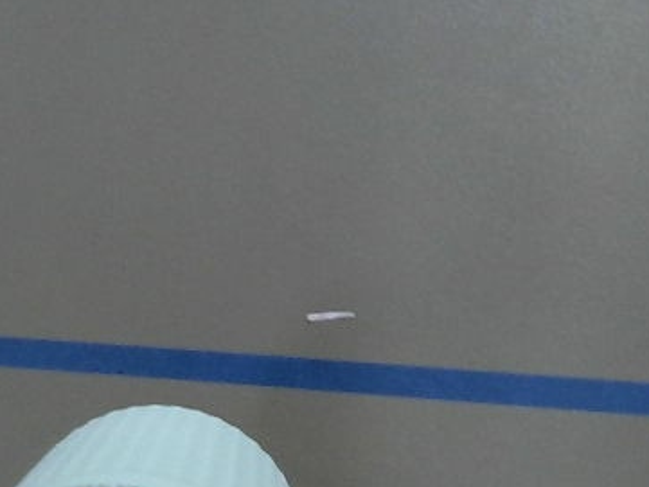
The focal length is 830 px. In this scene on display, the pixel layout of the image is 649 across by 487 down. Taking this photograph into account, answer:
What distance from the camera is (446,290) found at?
0.270m

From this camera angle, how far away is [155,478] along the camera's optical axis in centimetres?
12.6

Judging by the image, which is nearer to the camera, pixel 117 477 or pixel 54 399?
pixel 117 477

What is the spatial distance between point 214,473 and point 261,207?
14.6cm

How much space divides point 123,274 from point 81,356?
0.031 meters

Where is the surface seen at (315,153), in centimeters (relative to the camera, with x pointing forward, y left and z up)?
(27.3, 0.3, 2.9)

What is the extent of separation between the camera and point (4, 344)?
27.0cm

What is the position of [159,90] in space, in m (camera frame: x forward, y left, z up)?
(0.275, 0.055, 0.051)

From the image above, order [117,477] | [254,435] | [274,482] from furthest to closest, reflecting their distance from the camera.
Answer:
1. [254,435]
2. [274,482]
3. [117,477]

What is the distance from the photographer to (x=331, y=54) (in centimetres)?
27.5

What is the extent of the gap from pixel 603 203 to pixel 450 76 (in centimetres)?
6.3

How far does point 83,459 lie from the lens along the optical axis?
0.431ft

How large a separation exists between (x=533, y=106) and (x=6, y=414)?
199 mm

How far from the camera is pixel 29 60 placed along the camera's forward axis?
0.905 ft

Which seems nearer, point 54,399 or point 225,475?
point 225,475

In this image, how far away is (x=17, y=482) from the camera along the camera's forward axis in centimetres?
26.7

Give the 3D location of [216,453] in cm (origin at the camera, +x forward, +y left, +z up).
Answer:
(14.2, 1.9, -3.6)

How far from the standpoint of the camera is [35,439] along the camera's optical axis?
0.268m

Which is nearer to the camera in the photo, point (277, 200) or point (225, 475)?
point (225, 475)

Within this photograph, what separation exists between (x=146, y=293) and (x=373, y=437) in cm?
8.7

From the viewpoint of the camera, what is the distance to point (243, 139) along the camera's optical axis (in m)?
0.274

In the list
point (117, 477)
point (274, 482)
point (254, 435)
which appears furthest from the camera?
point (254, 435)
